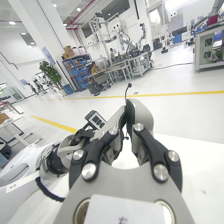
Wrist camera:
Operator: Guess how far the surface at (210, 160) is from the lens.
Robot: 0.29 meters
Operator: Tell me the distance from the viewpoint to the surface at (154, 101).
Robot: 1.95 meters
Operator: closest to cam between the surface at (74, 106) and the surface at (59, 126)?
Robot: the surface at (59, 126)
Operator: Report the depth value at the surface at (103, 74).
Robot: 4.08 meters
